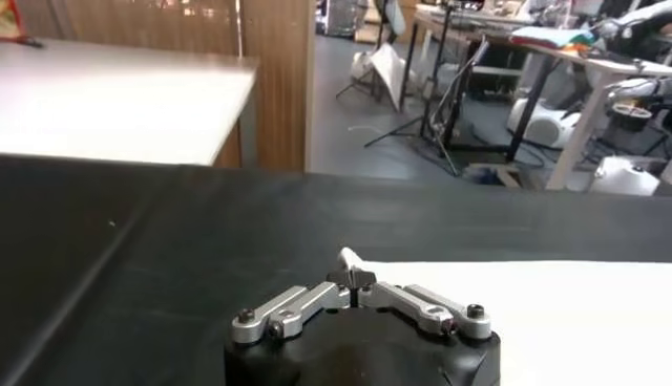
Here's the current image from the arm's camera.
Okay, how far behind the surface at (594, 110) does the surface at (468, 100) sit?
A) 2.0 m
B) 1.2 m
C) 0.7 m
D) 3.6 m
A)
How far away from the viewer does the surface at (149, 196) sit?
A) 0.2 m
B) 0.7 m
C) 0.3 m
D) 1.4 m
C)
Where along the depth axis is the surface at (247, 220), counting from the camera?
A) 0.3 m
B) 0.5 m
A)
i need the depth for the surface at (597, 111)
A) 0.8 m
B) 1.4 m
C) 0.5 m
B)
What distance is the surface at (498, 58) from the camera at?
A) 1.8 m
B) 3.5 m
B)
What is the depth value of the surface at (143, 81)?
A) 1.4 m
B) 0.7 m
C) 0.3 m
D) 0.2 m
B)
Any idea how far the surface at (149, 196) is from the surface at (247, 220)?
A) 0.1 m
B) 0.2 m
A)
